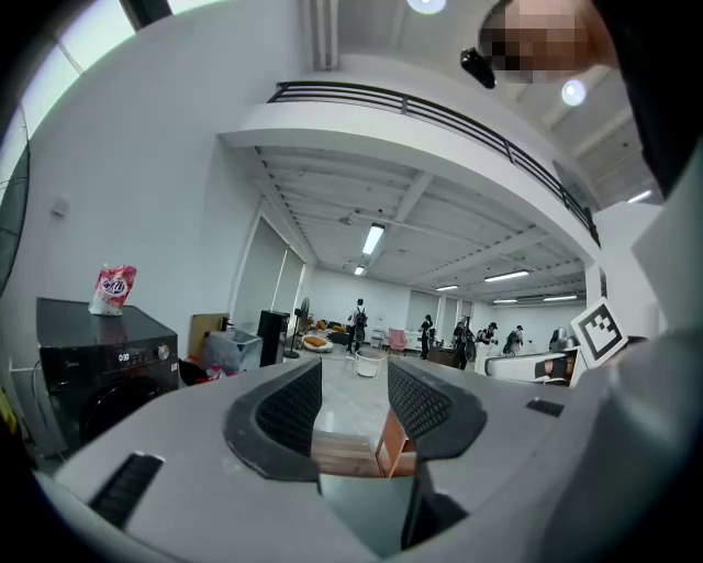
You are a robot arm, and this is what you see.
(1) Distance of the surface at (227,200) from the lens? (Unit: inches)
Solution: roughly 58.6 in
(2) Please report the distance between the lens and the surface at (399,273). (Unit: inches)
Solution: roughly 213.9 in
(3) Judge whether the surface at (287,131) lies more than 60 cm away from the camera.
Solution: yes
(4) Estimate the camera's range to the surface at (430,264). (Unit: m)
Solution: roughly 4.158 m
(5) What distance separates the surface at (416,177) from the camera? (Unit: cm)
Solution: roughly 151.6 cm
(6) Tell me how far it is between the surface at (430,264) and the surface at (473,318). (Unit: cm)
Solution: roughly 335.3 cm
